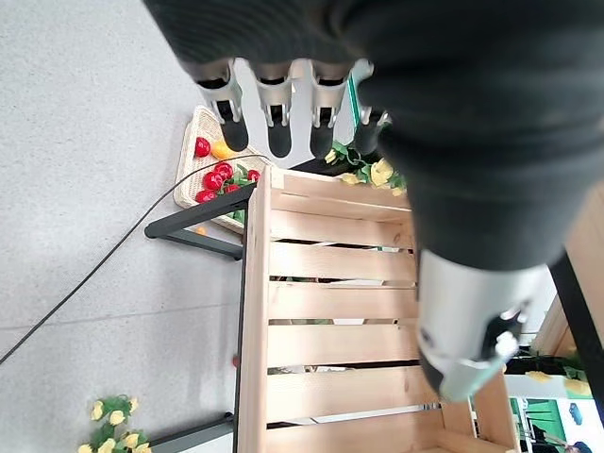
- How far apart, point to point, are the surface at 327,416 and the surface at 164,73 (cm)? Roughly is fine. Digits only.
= 103
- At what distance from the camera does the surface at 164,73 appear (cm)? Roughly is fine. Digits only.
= 91
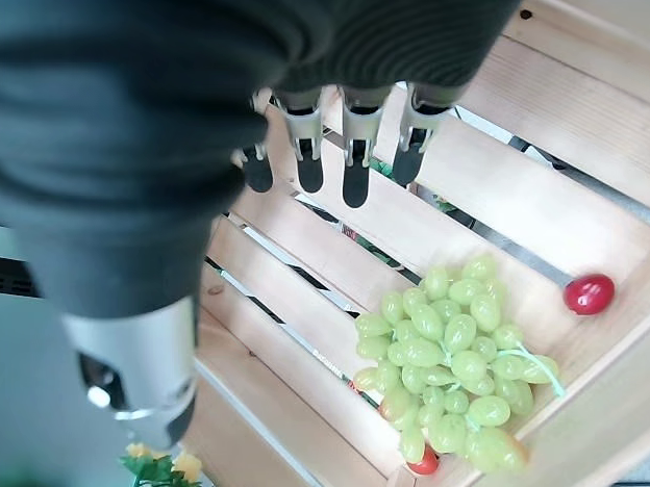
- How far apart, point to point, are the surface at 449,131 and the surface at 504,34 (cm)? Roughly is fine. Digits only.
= 8
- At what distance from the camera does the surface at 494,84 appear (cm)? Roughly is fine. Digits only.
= 29
